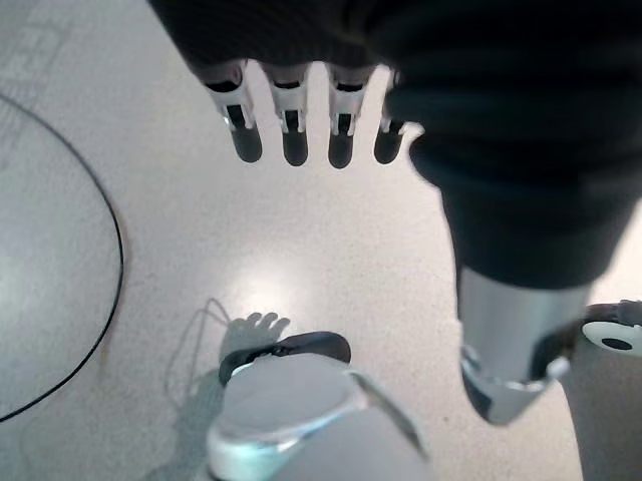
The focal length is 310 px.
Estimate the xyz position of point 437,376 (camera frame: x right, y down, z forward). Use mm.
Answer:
(187, 201, 532)

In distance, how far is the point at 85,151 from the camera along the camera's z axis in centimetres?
51.6

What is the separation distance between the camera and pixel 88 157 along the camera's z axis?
1.684 feet

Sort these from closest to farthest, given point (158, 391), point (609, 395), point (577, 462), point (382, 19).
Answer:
1. point (382, 19)
2. point (158, 391)
3. point (577, 462)
4. point (609, 395)

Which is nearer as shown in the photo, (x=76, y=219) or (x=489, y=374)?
(x=489, y=374)

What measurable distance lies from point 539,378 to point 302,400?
0.558 ft

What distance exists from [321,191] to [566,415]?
0.614 meters

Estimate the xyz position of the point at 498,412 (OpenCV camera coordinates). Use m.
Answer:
(0.059, 0.053, 0.108)

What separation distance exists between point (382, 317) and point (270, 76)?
46.1cm

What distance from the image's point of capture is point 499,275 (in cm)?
7.6

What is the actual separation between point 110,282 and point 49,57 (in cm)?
45.2

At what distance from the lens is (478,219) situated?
0.070 m

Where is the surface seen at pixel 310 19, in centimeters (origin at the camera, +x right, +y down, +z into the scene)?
(-0.4, -5.3, 6.9)

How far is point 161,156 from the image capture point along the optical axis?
21.40 inches

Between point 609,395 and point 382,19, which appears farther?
point 609,395

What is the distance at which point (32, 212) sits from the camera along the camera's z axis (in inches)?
18.42

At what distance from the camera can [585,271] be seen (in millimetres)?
69

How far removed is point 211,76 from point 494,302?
0.373 feet

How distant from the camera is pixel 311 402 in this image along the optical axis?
8.76 inches

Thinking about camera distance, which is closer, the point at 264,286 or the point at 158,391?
the point at 158,391

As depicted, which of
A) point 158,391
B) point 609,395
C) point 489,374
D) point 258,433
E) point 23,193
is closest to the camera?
point 489,374

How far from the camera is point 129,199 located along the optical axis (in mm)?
507

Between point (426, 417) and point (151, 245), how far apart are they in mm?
519
